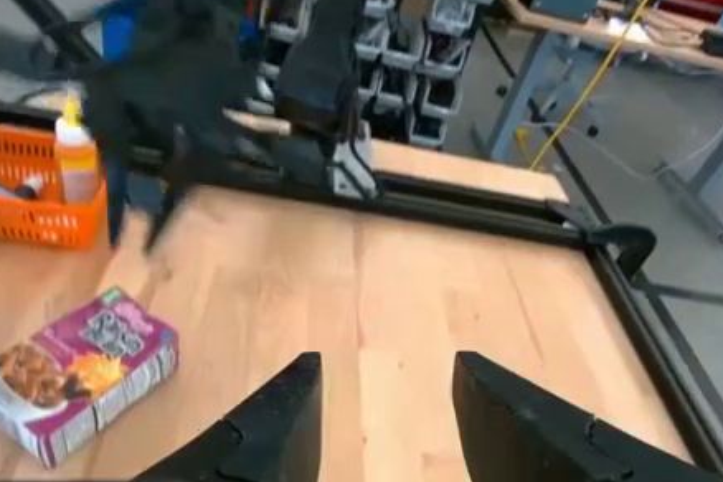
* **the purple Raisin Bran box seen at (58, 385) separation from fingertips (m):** 0.307
